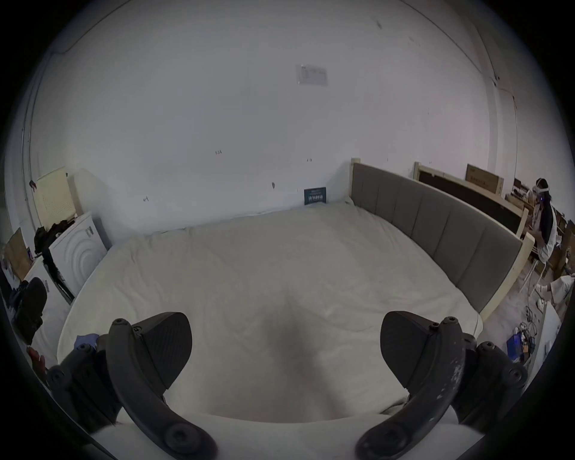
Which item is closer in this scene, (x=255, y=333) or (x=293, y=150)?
(x=255, y=333)

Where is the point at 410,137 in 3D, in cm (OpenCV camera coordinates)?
(117.2, -88.8, 118.7)

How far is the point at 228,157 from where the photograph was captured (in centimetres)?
101.2

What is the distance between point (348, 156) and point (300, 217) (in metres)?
0.63

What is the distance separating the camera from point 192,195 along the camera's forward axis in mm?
1060

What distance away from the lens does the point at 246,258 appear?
74.1 centimetres

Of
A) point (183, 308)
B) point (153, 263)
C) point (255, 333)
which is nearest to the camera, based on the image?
point (255, 333)

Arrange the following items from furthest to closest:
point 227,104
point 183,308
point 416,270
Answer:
point 227,104, point 416,270, point 183,308

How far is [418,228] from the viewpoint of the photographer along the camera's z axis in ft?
2.06

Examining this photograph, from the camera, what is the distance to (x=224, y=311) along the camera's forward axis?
501mm

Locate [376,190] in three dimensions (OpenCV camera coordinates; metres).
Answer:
(0.533, -0.243, 0.914)

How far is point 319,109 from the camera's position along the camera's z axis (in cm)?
97.8

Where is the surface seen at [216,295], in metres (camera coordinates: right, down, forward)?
(-0.261, 0.237, 0.558)

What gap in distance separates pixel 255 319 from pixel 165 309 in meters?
0.35

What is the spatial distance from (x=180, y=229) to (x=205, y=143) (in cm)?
61.2

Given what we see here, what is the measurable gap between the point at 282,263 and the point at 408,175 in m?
1.56

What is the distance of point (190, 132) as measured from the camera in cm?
86.8

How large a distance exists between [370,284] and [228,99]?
1.26 meters

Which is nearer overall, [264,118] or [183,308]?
[183,308]

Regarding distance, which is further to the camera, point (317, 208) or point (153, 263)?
point (317, 208)

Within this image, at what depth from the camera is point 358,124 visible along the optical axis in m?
1.07

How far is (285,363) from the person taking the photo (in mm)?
356

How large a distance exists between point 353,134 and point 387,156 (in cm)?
40.4
